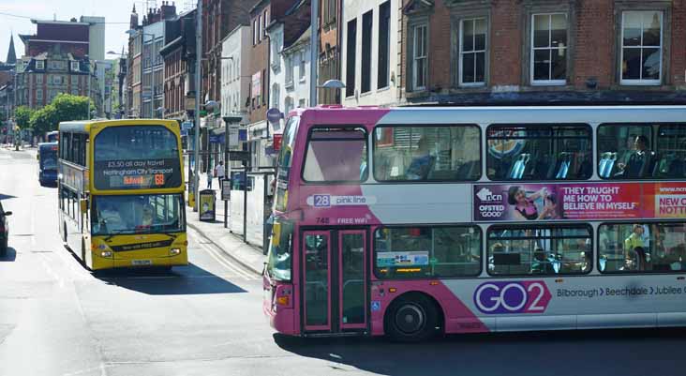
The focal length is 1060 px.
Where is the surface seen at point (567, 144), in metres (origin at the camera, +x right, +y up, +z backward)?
(3.45, 0.66, -16.28)

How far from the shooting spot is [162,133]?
82.0 ft

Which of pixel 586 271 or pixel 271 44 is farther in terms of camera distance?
pixel 271 44

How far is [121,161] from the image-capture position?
24688 mm

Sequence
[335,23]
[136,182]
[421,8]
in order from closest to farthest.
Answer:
[136,182]
[421,8]
[335,23]

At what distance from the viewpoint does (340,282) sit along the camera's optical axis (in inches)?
627

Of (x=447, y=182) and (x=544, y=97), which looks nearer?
(x=447, y=182)

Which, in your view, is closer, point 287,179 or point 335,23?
point 287,179

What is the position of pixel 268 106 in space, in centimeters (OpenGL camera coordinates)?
(-426, 466, -6050)

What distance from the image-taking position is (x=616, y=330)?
1802 cm

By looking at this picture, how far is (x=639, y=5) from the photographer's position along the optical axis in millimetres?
28453

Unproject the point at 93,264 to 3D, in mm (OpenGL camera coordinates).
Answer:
(-5918, -1821, -25078)

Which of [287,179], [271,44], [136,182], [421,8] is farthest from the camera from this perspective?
[271,44]

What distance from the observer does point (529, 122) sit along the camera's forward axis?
16.3m

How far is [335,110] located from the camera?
15867mm

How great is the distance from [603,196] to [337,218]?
163 inches

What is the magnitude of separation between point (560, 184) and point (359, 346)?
3.98 m

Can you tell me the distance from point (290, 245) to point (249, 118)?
53.6 m

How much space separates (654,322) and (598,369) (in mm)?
3080

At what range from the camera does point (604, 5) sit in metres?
28.5

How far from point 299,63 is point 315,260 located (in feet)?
122

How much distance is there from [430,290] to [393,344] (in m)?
1.01

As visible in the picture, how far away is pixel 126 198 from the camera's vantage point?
24.9 metres
